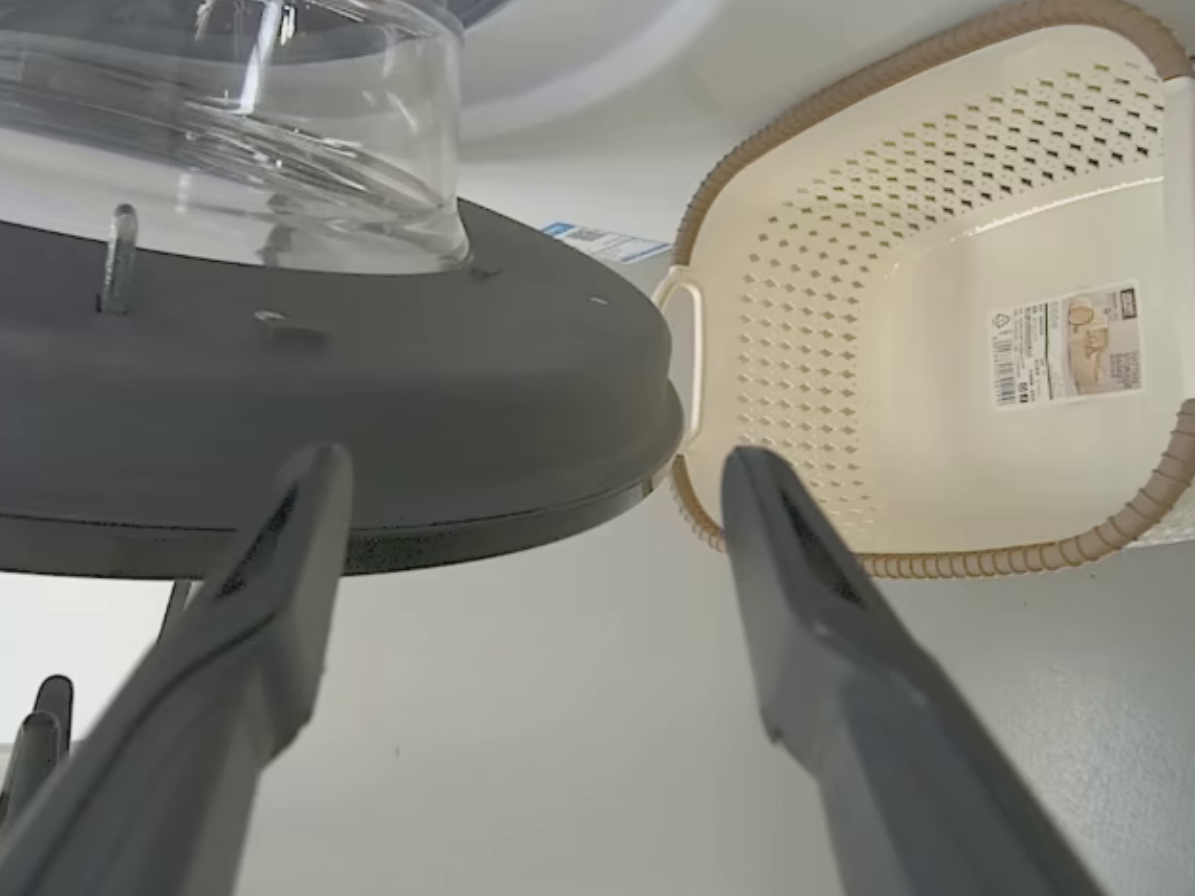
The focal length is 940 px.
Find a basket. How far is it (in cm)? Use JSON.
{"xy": [870, 265], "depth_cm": 58.6}
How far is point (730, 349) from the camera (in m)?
0.57
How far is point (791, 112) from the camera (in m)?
0.49
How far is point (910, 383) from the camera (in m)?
0.57
